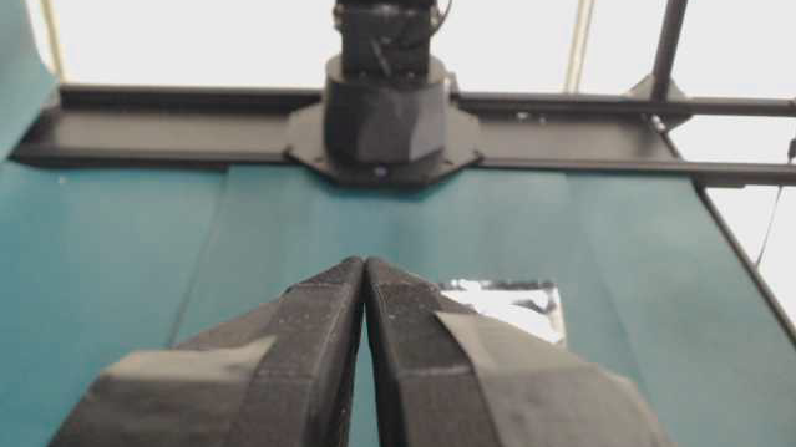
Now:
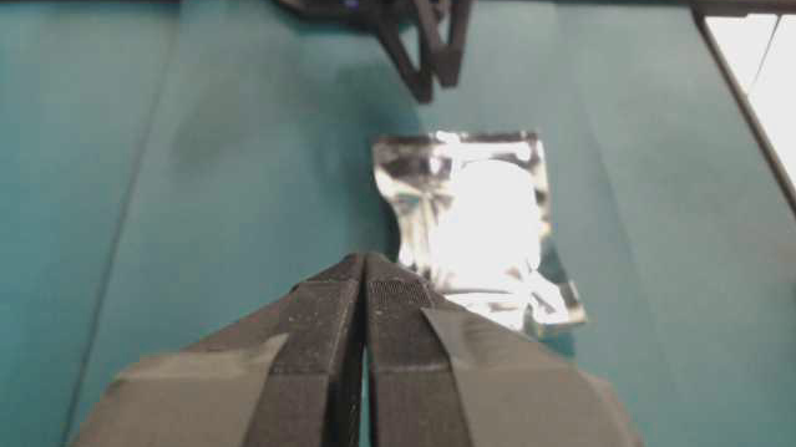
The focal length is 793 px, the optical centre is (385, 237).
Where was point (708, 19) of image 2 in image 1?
[708, 189]
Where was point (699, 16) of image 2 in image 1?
[699, 187]
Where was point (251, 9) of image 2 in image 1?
[291, 177]
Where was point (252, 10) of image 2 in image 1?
[292, 178]
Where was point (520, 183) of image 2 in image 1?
[538, 327]
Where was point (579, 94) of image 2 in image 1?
[591, 250]
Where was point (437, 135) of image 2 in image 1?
[460, 282]
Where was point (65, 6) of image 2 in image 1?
[125, 174]
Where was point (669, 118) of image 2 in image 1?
[675, 272]
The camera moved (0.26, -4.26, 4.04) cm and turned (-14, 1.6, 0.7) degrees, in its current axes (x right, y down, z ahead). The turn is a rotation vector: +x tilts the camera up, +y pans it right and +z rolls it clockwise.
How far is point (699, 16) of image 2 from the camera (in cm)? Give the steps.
Same point in image 1: (699, 187)
Lens distortion: small
Without the rotation = (699, 187) rotated by (14, -1.6, -0.7) degrees = (686, -17)
Shift in y = -17 - 16 = -33 px
Pixels from centre = -17 - 237 = -254 px
Depth = (focal length · move down - pixels from centre · move ahead) / shift = (793 · (-4.26) - (-254) · 4.04) / (-33) = (-3378.18 - (-1026.16)) / (-33) = -2352.02 / (-33) = 71.3 cm
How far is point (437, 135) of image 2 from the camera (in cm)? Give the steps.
Same point in image 1: (460, 282)
Lens distortion: small
Without the rotation = (460, 282) rotated by (14, -1.6, -0.7) degrees = (438, 86)
Shift in y = 86 - 135 = -49 px
Pixels from centre = 86 - 237 = -151 px
Depth = (focal length · move down - pixels from centre · move ahead) / shift = (793 · (-4.26) - (-151) · 4.04) / (-49) = (-3378.18 - (-610.04)) / (-49) = -2768.14 / (-49) = 56.5 cm
